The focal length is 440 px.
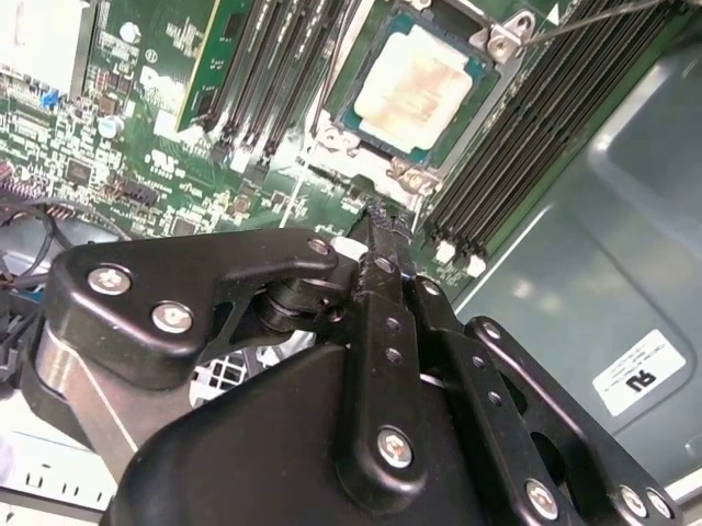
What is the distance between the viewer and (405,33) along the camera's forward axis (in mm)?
182

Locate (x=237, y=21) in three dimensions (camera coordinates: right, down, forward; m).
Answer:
(-0.044, -0.096, 0.172)

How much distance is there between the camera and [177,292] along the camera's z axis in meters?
0.07

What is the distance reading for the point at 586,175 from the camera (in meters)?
0.21

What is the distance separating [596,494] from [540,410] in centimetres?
2.1

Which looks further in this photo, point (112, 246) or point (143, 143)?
point (143, 143)

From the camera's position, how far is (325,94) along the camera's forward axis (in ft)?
0.65

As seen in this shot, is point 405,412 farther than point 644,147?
No

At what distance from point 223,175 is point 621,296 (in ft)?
0.62

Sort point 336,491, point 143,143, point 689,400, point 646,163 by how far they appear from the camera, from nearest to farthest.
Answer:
point 336,491, point 689,400, point 646,163, point 143,143

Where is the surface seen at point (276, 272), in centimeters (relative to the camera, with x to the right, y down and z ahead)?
(-1.6, 0.3, 9.9)

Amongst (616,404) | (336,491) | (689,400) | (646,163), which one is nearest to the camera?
(336,491)

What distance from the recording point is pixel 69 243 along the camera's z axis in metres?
0.24

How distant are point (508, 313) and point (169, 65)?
201 millimetres

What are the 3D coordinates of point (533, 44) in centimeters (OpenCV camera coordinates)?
(8.1, -9.5, 19.0)

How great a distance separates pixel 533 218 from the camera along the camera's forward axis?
0.764 ft

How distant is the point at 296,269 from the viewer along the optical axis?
10.3 cm

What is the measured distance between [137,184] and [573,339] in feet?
0.72

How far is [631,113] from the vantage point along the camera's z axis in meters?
0.20

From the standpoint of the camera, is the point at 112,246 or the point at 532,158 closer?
the point at 112,246

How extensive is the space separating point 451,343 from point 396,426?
0.121ft

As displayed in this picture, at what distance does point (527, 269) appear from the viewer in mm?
223

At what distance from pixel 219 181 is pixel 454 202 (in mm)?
123
